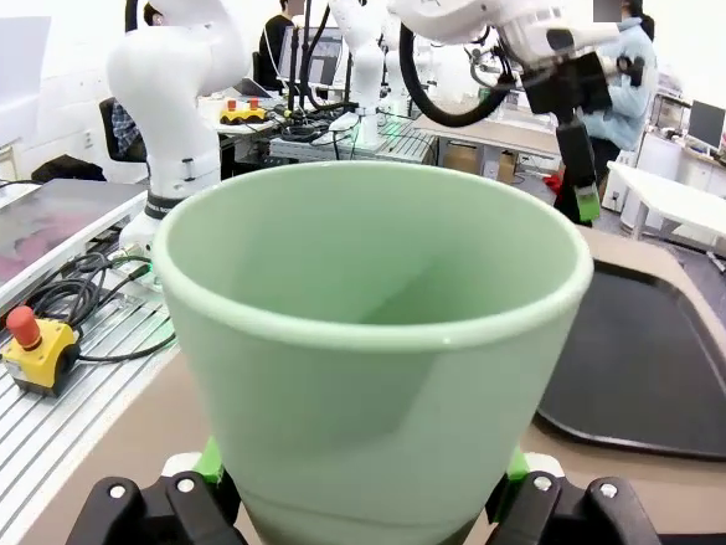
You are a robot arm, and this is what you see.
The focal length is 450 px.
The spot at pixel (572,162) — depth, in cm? 39.0 centimetres
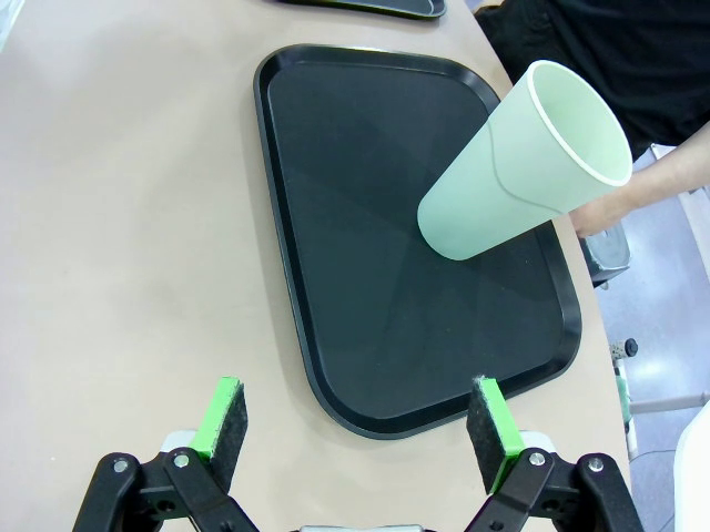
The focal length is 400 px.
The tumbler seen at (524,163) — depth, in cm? 20.2 centimetres
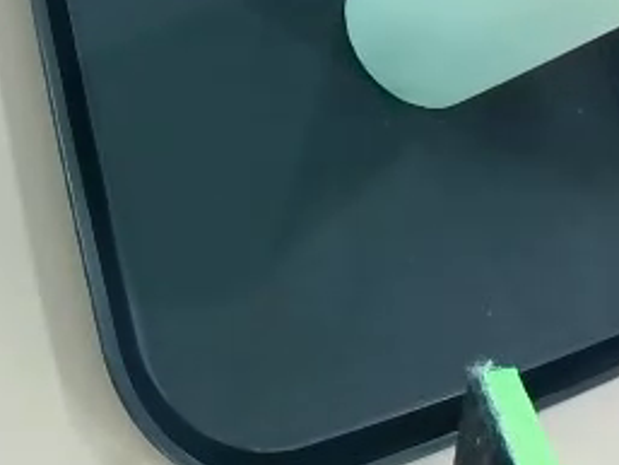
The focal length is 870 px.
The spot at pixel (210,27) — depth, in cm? 30.0 centimetres
